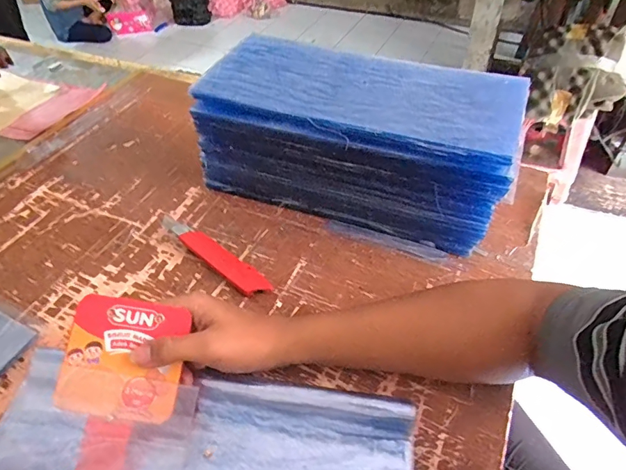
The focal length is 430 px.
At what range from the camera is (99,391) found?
1.200ft

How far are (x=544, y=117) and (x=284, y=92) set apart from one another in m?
1.19

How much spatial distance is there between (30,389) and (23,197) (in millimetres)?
327

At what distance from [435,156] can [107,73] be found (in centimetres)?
76.4

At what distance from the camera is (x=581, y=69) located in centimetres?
136.1

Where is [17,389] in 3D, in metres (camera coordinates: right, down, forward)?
(-0.289, 0.151, 0.419)

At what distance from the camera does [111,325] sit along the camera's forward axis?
1.242ft

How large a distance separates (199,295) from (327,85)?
0.949 feet

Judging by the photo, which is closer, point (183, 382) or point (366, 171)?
point (183, 382)

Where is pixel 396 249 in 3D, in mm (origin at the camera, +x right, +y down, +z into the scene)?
(105, 18, 538)

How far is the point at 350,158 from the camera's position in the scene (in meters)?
0.49

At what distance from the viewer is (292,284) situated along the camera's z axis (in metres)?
0.51

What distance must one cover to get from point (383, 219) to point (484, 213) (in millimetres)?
119

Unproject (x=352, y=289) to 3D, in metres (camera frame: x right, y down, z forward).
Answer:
(0.046, 0.064, 0.503)

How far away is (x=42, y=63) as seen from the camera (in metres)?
0.96

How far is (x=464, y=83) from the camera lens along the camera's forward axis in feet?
1.65

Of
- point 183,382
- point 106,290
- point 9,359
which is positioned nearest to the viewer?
point 183,382

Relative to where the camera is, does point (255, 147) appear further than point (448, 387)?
Yes

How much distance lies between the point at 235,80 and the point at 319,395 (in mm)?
380

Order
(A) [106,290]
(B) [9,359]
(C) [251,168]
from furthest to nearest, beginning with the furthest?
(C) [251,168] → (A) [106,290] → (B) [9,359]

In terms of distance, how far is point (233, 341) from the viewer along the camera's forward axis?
376mm

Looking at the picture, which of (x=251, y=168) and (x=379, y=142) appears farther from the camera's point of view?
(x=251, y=168)

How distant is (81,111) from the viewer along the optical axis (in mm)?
780
